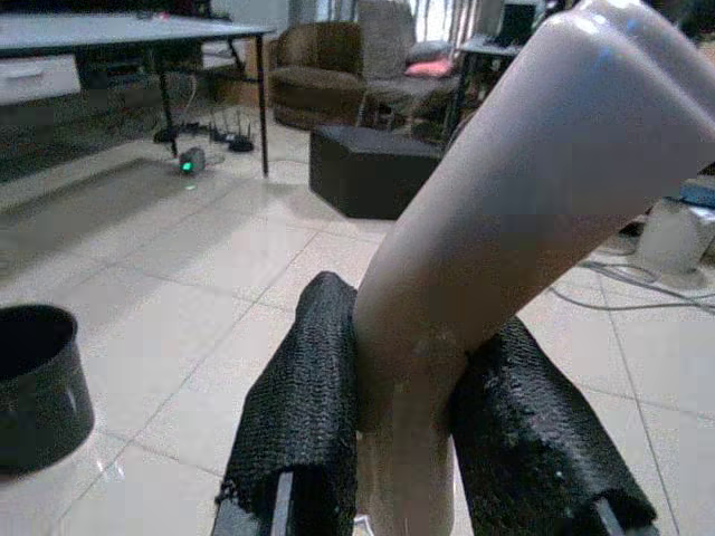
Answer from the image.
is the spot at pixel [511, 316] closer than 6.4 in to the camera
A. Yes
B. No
A
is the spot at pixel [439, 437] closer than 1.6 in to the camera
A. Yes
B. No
B
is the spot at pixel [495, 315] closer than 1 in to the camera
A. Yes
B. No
B
